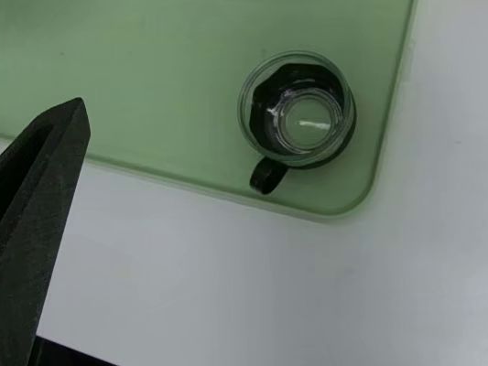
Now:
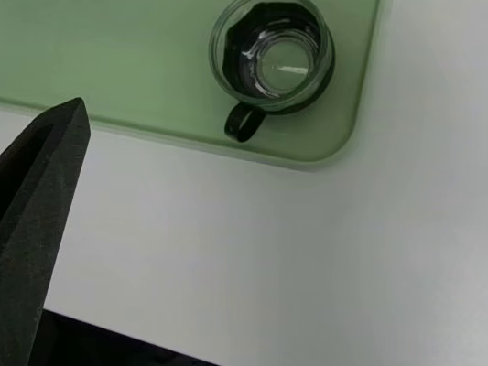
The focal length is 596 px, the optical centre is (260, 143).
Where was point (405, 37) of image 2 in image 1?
[423, 99]
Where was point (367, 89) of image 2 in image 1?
[386, 146]
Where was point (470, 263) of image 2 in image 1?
[482, 319]
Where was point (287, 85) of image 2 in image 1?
[309, 141]
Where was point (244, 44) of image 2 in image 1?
[269, 101]
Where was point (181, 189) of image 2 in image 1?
[205, 235]
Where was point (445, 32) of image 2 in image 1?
[461, 95]
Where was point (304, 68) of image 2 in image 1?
[326, 124]
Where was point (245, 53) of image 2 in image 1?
[271, 110]
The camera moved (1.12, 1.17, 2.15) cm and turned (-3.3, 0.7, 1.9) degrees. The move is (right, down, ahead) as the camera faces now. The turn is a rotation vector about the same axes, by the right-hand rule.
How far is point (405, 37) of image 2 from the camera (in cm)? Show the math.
Same point in image 1: (423, 99)
Lens distortion: small
With the camera's turn undone = (423, 99) rotated by (3.3, -0.7, -1.9) degrees = (414, 59)
Disparity in y = 59 − 37 = 22 px
Pixels from centre = 59 − 143 = -84 px
Depth = (focal length × move down − pixels from centre × move ahead) ÷ disparity = (596 × 1.17 − (-84) × 2.15) ÷ 22 = (697.32 − (-180.6)) ÷ 22 = 877.92 ÷ 22 = 39.9 cm
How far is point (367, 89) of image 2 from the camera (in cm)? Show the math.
Same point in image 1: (386, 146)
Lens distortion: small
With the camera's turn undone = (386, 146) rotated by (3.3, -0.7, -1.9) degrees = (378, 108)
Disparity in y = 108 − 89 = 19 px
Pixels from centre = 108 − 143 = -35 px
Depth = (focal length × move down − pixels from centre × move ahead) ÷ disparity = (596 × 1.17 − (-35) × 2.15) ÷ 19 = (697.32 − (-75.25)) ÷ 19 = 772.57 ÷ 19 = 40.7 cm
